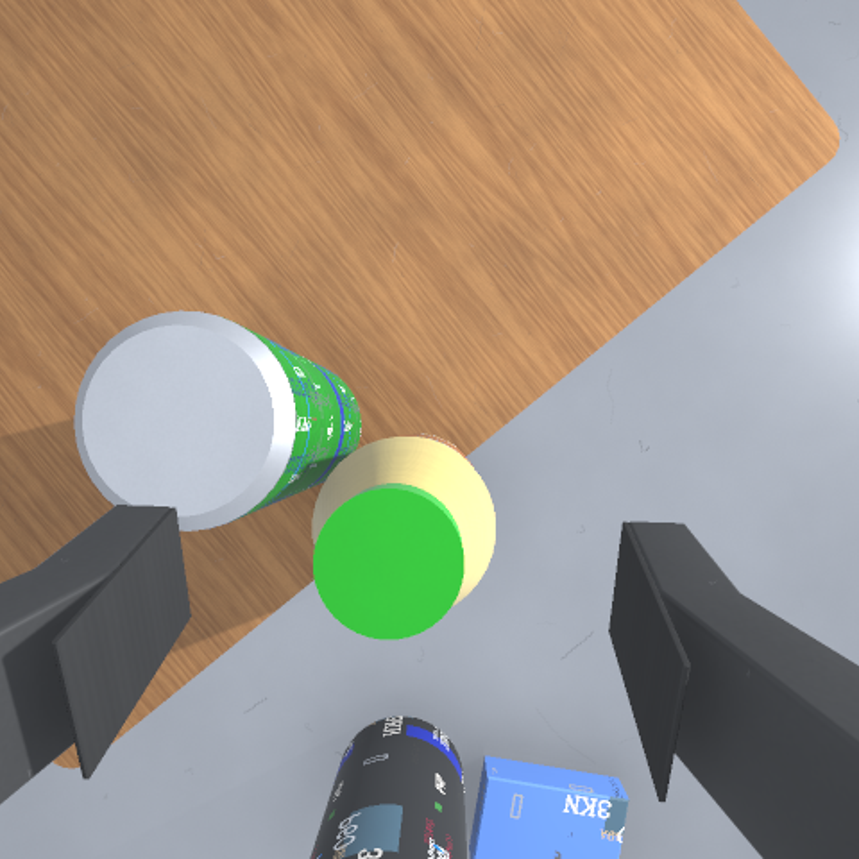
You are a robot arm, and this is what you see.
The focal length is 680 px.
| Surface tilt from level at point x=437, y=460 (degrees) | 70 |
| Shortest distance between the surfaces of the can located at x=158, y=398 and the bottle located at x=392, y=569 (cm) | 0.7 |
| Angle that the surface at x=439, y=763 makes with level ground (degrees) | 90 |
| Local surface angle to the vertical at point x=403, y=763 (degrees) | 0 |
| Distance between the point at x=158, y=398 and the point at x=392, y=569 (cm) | 7.1 |
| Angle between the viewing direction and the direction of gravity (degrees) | 1 |
